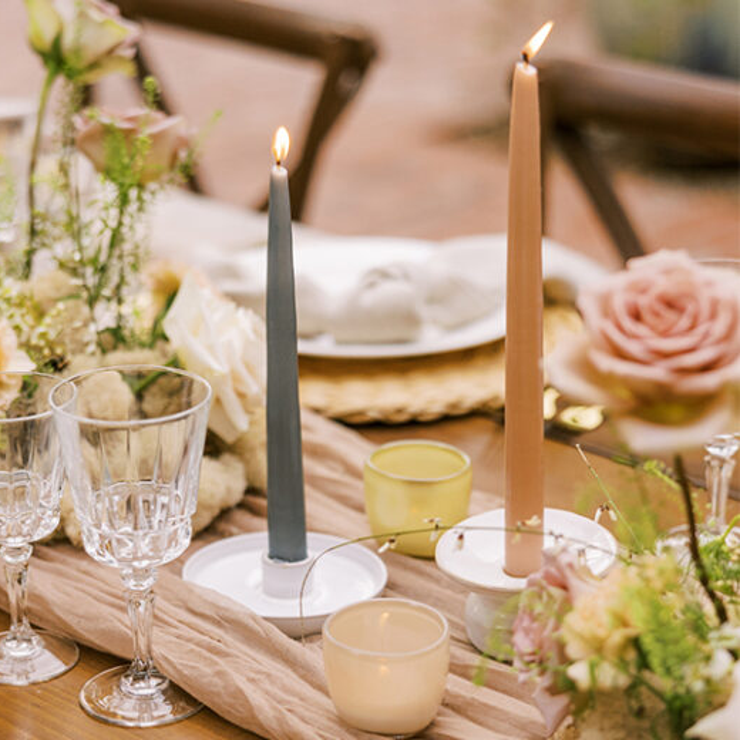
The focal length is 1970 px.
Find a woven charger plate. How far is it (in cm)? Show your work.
Pixel: (417, 380)
Edge pixels: (303, 403), (579, 329)
Apparent span = sqrt((579 - 303)^2 + (403 - 329)^2) = 286 px
True span ≈ 19.7 cm
Depth = focal length * true span / apparent span = 1970 * 19.7 / 286 = 135.7 cm
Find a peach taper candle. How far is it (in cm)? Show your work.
Pixel: (522, 316)
Edge pixels: (522, 572), (544, 26)
Apparent span = sqrt((544 - 522)^2 + (572 - 26)^2) = 546 px
True span ≈ 26.5 cm
Depth = focal length * true span / apparent span = 1970 * 26.5 / 546 = 95.6 cm
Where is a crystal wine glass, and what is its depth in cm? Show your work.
Pixel: (133, 508)
Edge pixels: (130, 366), (138, 725)
Apparent span = sqrt((138 - 130)^2 + (725 - 366)^2) = 359 px
True span ≈ 17.9 cm
Depth = focal length * true span / apparent span = 1970 * 17.9 / 359 = 98.2 cm
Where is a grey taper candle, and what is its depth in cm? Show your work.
Pixel: (282, 376)
Edge pixels: (278, 133), (286, 559)
Apparent span = sqrt((286 - 278)^2 + (559 - 133)^2) = 426 px
True span ≈ 22.5 cm
Depth = focal length * true span / apparent span = 1970 * 22.5 / 426 = 104.0 cm
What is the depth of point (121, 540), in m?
0.98
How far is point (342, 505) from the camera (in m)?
1.21
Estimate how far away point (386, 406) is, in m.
1.32
